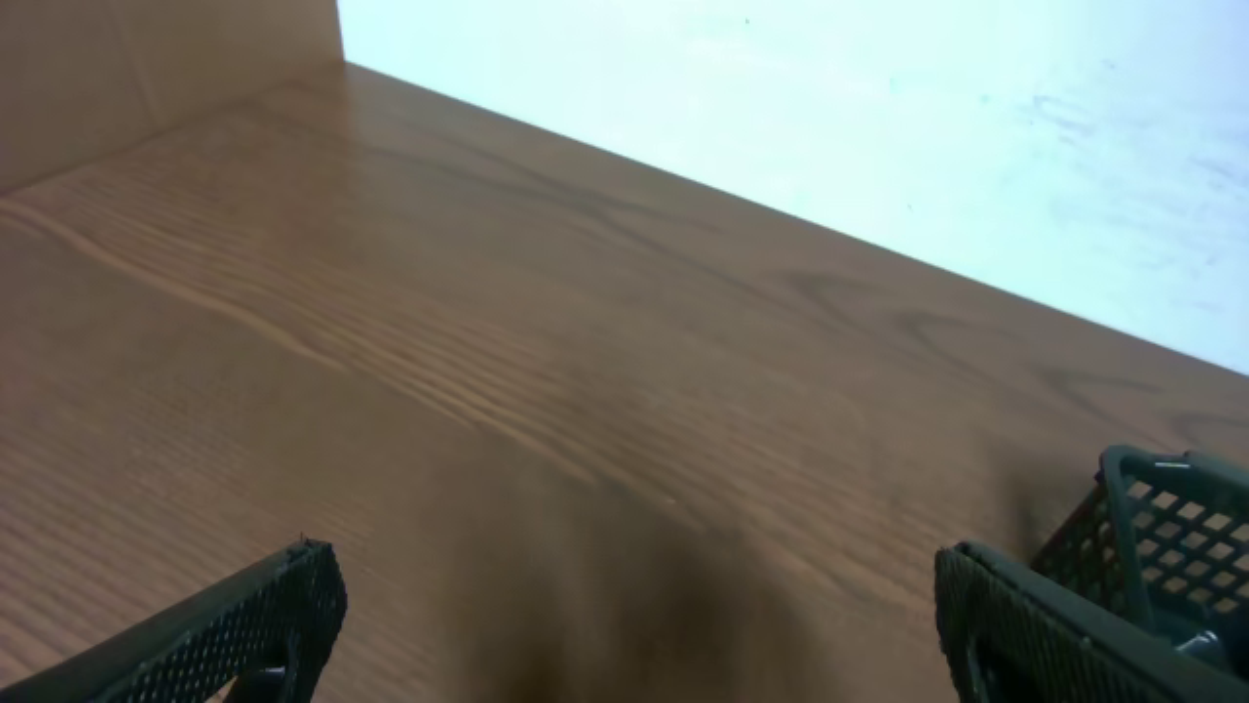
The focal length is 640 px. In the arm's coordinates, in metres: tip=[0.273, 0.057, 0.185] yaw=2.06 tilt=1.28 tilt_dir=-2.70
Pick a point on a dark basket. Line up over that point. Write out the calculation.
Dark basket: pixel (1171, 512)
Spot straight below the gripper: below the image
Error right in the image ≈ 0.293 m
Error up in the image ≈ 0.126 m
Image right, in the arm's axes = (cos(yaw), sin(yaw)) = (cos(2.06), sin(2.06)) = (-0.470, 0.883)
Image up, in the arm's axes = (-sin(yaw), cos(yaw)) = (-0.883, -0.470)
Move = error right × image right + error up × image up = 0.293 × (-0.470, 0.883) + 0.126 × (-0.883, -0.470) = (-0.249, 0.199) m
Target = tip + move = (0.273, 0.057) + (-0.249, 0.199) = (0.024, 0.256) m
Length of the move = √((-0.249)² + 0.199²) = 0.319 m
Already lined up (within 0.02 m)? 0.319 ≥ 0.02, so no
